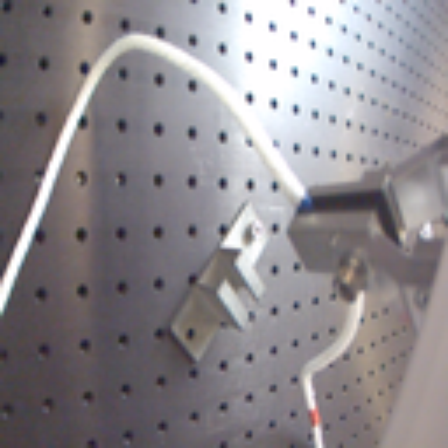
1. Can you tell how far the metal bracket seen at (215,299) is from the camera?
approx. 9.1 in
